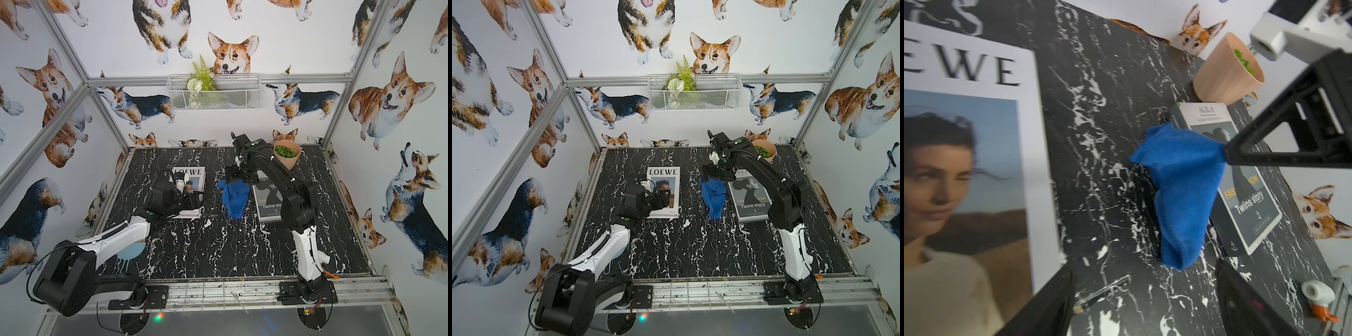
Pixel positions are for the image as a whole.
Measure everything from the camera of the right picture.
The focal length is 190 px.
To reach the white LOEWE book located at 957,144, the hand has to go left.
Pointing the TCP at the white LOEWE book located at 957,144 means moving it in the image up.
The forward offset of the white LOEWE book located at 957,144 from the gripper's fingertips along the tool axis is 10.0 centimeters.
